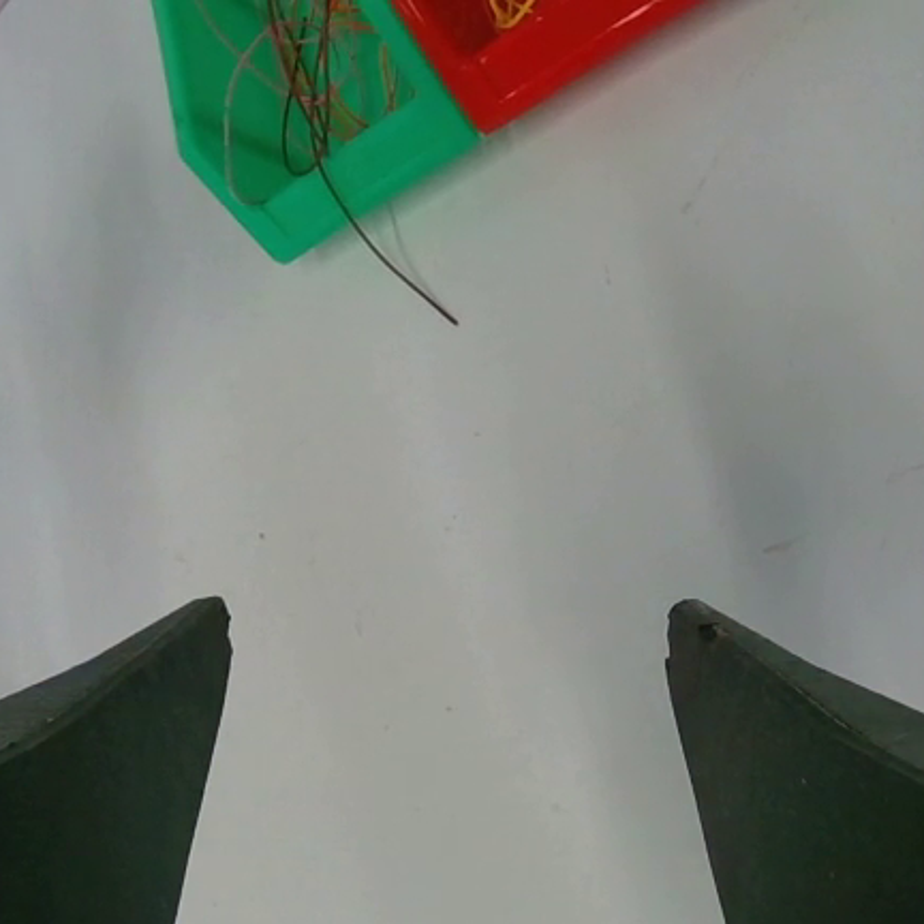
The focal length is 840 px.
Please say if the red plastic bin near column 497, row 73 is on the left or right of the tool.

From what I can see, right.

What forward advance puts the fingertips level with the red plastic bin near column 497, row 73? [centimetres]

I'd say 25.7 centimetres.

